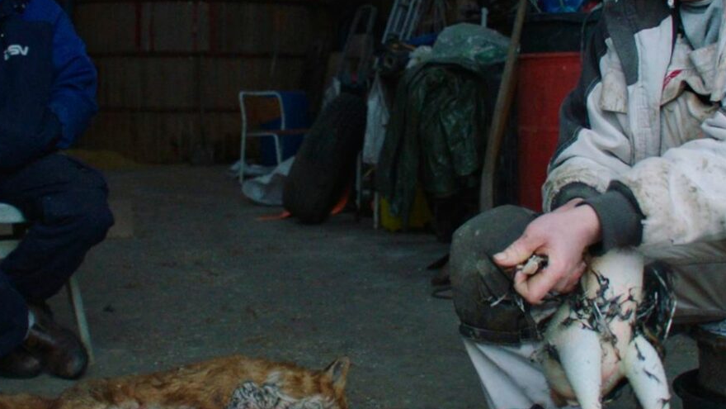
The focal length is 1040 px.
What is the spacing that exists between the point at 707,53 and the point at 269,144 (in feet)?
24.7

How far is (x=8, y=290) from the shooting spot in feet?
9.19

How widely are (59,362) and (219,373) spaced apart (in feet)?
2.50

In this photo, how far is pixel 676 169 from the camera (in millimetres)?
1427

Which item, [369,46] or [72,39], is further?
[369,46]

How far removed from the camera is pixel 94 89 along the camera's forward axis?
126 inches

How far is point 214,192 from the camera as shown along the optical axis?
7.89 meters

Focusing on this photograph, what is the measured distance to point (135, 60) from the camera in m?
10.6

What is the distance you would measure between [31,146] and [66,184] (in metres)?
0.14

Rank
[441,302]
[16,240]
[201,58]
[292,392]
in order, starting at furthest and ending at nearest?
1. [201,58]
2. [441,302]
3. [16,240]
4. [292,392]

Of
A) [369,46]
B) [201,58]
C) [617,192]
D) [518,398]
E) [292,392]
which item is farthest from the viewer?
[201,58]

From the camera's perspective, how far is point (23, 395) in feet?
8.41

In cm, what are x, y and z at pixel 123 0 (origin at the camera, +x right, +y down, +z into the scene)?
(-248, -210, 1061)

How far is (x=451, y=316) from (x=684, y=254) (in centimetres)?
200

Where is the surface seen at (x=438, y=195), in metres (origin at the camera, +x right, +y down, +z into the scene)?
(0.35, -0.04, 4.84)

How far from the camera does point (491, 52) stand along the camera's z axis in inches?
199

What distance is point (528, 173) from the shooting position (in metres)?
4.17

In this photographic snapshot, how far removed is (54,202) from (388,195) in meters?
2.47

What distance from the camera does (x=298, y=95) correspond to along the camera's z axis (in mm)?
8783

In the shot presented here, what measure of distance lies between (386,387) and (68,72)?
133 cm

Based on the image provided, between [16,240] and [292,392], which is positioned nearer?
[292,392]

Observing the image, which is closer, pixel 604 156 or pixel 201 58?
pixel 604 156

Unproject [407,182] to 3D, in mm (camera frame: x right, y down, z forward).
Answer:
(212, -108, 4949)
